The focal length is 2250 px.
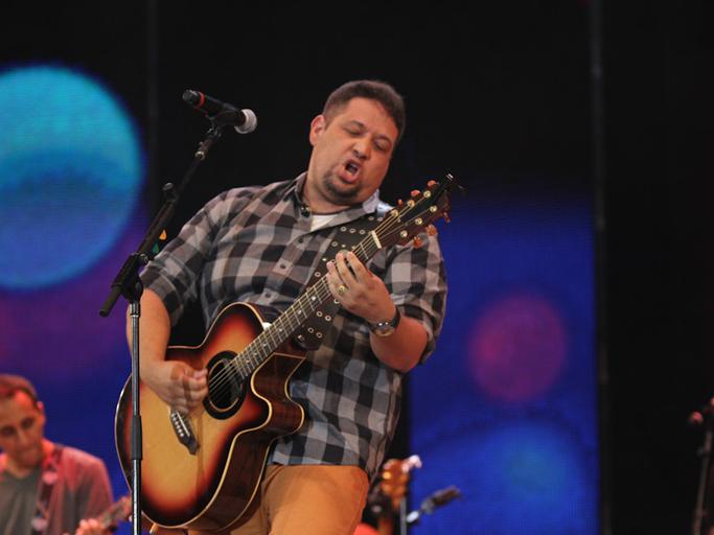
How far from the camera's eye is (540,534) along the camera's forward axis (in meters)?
13.2

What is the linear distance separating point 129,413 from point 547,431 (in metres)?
6.81

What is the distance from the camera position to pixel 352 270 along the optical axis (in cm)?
586

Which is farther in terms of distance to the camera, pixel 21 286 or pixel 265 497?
pixel 21 286

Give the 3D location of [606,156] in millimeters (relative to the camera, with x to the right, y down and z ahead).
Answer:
(1517, -676, 13637)

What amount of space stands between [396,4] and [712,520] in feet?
11.7

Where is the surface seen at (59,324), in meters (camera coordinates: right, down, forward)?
(-1.75, 0.33, 13.16)

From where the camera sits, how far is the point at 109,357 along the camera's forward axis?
42.3ft

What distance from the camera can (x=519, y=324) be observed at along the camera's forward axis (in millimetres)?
13518

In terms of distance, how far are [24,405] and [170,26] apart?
2571 mm

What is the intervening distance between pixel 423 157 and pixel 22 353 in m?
2.63

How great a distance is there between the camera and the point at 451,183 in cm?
614

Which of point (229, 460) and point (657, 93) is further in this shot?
point (657, 93)

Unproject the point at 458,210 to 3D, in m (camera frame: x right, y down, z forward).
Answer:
(0.61, -0.34, 13.45)

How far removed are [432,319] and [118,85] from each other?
720 cm

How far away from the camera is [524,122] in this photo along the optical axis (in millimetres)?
13518

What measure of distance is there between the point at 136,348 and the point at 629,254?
26.8 feet

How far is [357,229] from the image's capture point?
6.60 m

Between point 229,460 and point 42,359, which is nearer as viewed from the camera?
point 229,460

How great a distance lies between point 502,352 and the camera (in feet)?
44.1

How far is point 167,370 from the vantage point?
6514 millimetres
